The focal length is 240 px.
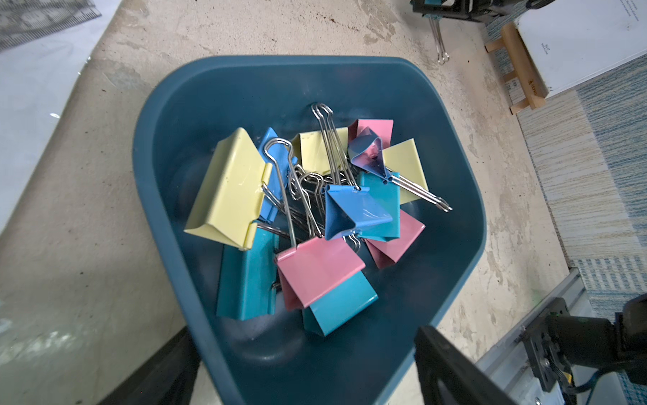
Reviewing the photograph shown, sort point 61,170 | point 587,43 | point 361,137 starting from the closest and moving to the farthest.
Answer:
point 61,170 → point 361,137 → point 587,43

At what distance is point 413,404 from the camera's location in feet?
0.631

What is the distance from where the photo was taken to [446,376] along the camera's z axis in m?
0.077

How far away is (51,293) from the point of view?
0.099m

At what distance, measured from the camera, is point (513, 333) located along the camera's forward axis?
12.49 inches

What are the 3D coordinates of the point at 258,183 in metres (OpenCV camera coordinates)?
(-0.038, -0.010, 0.136)

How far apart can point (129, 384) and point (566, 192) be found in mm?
791

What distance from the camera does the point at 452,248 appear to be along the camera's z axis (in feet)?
0.686

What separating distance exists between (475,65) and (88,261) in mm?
640

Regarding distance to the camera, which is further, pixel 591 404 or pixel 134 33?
pixel 591 404

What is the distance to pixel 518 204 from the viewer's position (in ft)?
1.465

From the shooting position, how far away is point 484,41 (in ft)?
1.931

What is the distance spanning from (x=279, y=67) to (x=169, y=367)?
0.426 ft

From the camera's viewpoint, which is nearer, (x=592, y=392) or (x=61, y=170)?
(x=61, y=170)

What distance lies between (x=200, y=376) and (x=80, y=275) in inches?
2.85

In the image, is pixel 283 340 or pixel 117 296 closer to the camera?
pixel 117 296

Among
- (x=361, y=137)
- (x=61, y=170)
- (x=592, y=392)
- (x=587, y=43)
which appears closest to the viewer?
(x=61, y=170)

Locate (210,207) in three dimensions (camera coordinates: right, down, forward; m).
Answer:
(-0.051, 0.002, 0.107)

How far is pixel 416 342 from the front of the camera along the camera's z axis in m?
0.097

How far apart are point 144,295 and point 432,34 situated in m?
0.504

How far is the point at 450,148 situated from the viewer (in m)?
0.217

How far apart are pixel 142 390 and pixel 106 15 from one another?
181 millimetres

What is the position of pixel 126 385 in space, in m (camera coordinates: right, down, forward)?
(-0.053, 0.046, 0.063)
